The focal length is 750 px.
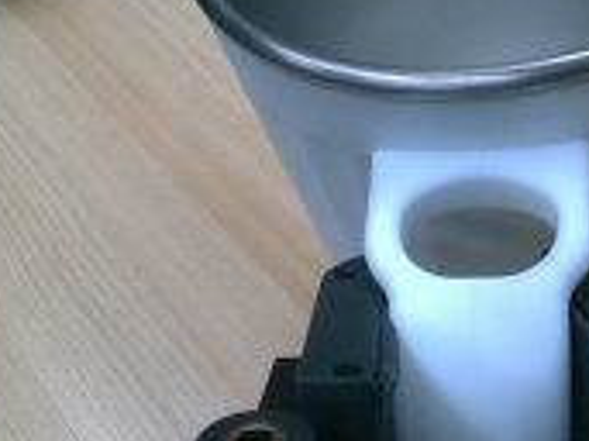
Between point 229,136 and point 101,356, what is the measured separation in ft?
0.24

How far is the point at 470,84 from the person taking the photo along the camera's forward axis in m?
0.08

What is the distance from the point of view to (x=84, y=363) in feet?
0.65

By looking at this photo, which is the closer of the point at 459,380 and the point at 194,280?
the point at 459,380

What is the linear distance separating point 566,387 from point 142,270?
0.498 feet

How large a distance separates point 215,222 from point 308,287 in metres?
0.04

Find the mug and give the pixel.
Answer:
(504,67)

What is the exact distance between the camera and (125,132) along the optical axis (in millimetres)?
243

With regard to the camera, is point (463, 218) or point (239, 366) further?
point (239, 366)

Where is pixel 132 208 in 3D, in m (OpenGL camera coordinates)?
(-0.045, 0.003, -0.224)

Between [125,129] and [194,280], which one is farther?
[125,129]

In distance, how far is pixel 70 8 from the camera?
0.946 feet

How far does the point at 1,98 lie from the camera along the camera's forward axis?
26.9cm

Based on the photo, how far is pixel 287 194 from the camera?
0.691 ft

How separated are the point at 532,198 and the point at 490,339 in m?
0.02

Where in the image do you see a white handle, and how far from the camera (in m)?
[480,346], 0.076 m

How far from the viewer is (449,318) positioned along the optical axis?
0.253 ft

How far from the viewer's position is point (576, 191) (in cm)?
8.1

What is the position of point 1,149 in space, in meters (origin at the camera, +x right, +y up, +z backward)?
(-0.091, 0.022, -0.254)
